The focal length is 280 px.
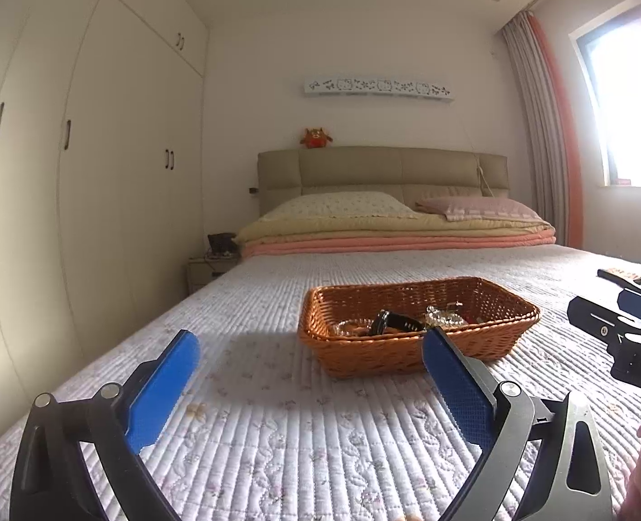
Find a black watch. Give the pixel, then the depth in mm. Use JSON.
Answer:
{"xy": [390, 322], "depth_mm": 325}

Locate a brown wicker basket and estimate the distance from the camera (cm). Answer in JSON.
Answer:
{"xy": [407, 354], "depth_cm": 26.1}

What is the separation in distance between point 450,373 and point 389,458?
0.440 ft

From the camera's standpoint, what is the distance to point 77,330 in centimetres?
75.4

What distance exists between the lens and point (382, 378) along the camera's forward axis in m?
0.277

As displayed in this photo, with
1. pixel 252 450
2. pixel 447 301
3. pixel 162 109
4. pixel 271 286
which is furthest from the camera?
pixel 162 109

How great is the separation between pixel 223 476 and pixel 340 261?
88.2 centimetres

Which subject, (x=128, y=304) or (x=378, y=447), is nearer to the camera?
(x=378, y=447)

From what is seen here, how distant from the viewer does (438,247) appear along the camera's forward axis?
1.204 metres

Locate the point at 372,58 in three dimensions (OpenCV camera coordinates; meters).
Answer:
(0.428, -1.588, 1.756)

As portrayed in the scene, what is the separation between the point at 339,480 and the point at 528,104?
278.1cm

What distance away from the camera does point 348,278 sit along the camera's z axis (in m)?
0.739

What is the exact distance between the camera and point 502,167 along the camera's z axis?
5.696 ft

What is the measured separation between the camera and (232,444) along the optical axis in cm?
18.3

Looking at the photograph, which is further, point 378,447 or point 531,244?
point 531,244

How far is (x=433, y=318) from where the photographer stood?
33.9cm

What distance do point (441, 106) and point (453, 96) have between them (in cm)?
14.2

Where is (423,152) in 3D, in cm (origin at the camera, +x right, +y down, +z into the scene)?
(72.6, -74.9, 175.9)

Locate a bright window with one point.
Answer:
(629,104)

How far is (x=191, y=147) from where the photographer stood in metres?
1.771
